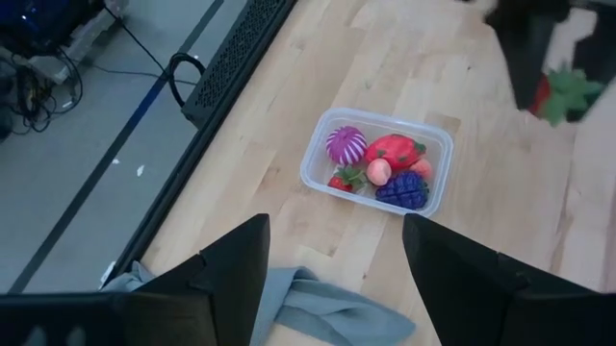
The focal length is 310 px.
Q1. The surface at (37,159) nearer to the lens than the surface at (571,224)?
A1. nope

Q2. How much distance lies between the surface at (314,162) and the surface at (421,86), point to point?
A2. 21.1 centimetres

Q3. Check which of the surface at (455,142) and the surface at (18,271) is farther from the camera.
A3. the surface at (18,271)

Q4. How far is the surface at (194,26) from me, looking through this camera?
A4. 189.5 centimetres

Q5. How far is the surface at (314,162) from me, looking through this camera?
A5. 41.8 centimetres

